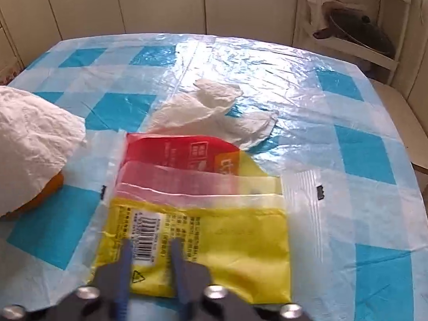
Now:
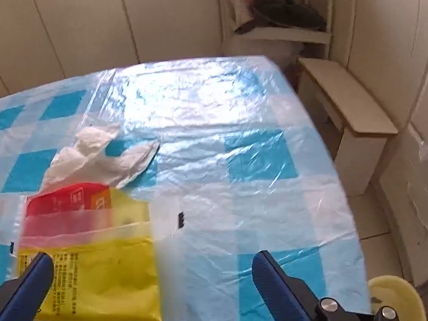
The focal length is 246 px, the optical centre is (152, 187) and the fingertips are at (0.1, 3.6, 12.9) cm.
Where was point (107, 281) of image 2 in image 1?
[233, 253]
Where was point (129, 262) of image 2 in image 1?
[262, 233]
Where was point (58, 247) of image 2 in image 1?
[176, 207]
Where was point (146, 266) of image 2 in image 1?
[279, 240]
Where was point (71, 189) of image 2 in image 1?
[191, 139]
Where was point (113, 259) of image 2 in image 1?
[243, 228]
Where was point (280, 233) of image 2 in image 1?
[384, 232]
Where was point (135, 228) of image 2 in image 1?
[269, 198]
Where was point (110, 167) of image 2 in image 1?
[230, 127]
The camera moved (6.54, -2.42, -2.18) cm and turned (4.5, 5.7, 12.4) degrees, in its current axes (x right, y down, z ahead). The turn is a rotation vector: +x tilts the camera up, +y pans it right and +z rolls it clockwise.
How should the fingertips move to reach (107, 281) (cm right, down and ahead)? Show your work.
Match in image 1: (233, 253)
Lens distortion: too large to triangulate
Depth ≈ 13.7 cm
Right of the camera ≈ -2.7 cm
Down from the camera ≈ 5.7 cm
From the fingertips = (right, down, depth) − fingertips = (-2.7, 5.7, 13.7) − (0.1, 3.6, 12.9) = (-2.8, 2.1, 0.8) cm
Between the fingers? no
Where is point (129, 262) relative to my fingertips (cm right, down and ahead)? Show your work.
Match in image 1: (262, 233)
Lens distortion: too large to triangulate
Depth ≈ 14.3 cm
Right of the camera ≈ -1.4 cm
Down from the camera ≈ 4.5 cm
From the fingertips = (right, down, depth) − fingertips = (-1.4, 4.5, 14.3) − (0.1, 3.6, 12.9) = (-1.5, 0.9, 1.4) cm
Between the fingers? maybe
